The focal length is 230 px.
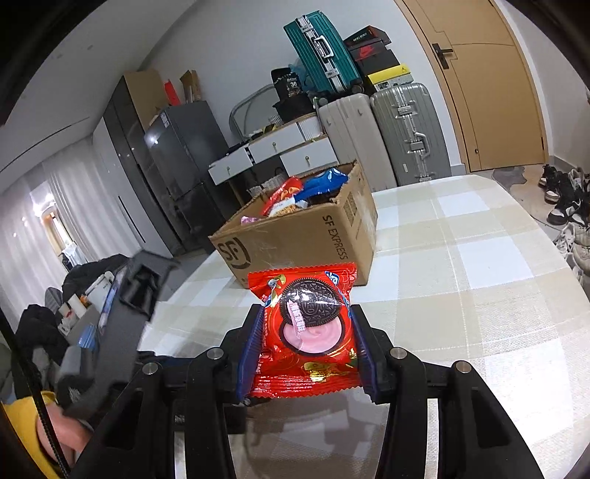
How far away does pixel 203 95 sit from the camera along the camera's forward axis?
74.15 inches

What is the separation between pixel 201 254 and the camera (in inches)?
101.05

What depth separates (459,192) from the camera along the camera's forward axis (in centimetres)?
33.2

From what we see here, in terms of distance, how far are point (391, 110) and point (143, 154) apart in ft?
8.44

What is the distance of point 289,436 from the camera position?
13.5 centimetres

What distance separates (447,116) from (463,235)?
73.19 inches

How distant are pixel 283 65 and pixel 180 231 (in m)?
2.20

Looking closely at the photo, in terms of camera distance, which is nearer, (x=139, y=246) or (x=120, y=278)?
(x=120, y=278)

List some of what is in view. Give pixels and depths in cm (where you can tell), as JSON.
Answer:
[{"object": "blue bag", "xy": [325, 182], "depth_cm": 25.0}, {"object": "cardboard box", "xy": [295, 251], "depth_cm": 25.4}, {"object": "yellow sleeve", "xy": [26, 416]}, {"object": "red bag", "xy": [282, 195]}, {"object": "red cookie packet", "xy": [306, 332], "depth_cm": 10.0}]

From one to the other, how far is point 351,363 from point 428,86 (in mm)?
2092

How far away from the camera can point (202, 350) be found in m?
0.28

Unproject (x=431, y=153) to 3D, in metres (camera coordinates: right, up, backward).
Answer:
(0.771, 0.614, -1.122)

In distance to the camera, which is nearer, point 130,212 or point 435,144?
point 435,144

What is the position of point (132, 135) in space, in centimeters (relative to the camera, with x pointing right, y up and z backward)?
(-207.6, 143.2, -183.9)

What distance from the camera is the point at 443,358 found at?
140 millimetres

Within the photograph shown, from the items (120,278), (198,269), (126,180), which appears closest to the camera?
(120,278)

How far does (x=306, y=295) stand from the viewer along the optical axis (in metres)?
0.11

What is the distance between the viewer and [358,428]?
0.406 ft
